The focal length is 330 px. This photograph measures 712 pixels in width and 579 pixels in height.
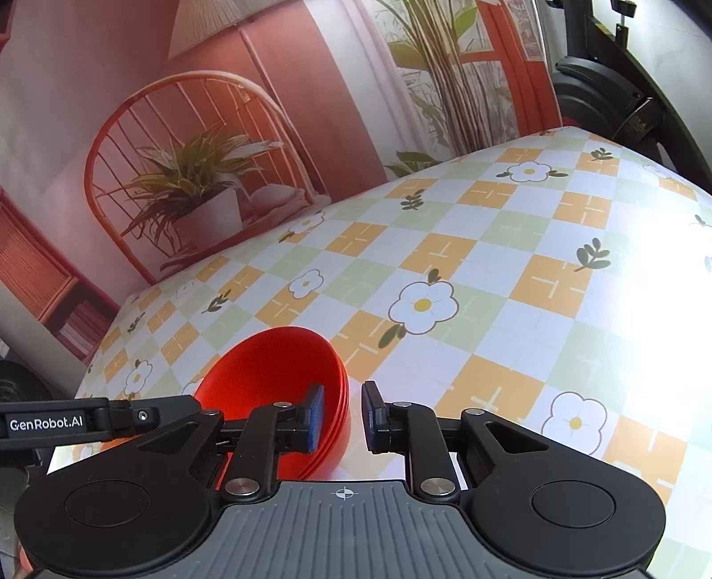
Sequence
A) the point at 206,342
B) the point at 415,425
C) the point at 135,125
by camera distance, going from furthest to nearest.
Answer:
the point at 135,125 > the point at 206,342 > the point at 415,425

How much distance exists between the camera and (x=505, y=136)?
51.6 cm

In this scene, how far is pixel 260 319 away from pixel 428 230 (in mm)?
200

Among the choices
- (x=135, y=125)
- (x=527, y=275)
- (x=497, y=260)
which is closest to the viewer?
(x=527, y=275)

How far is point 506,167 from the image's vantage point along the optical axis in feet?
1.165

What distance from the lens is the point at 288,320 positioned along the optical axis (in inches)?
12.88

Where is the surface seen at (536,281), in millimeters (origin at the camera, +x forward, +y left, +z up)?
(228, -154, 23)

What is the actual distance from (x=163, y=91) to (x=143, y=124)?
66 millimetres

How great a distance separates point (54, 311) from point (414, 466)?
0.881 m

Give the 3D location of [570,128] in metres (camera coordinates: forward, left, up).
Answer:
(0.367, -0.358, 0.284)

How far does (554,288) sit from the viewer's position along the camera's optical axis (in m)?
0.216

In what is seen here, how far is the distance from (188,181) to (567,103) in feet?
2.670

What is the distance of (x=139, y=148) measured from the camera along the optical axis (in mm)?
449

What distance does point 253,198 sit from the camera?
0.579 meters

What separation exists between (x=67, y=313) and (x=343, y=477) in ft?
2.584

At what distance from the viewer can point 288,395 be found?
0.202m

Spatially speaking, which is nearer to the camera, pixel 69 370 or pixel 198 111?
pixel 198 111

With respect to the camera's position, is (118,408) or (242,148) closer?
(118,408)

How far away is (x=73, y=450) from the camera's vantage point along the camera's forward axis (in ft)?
1.104

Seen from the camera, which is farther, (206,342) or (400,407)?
(206,342)

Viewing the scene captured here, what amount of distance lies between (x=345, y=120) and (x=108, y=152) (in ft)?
1.393

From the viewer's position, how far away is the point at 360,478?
0.624 ft

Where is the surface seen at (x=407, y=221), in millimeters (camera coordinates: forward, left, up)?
(357, -74, 100)
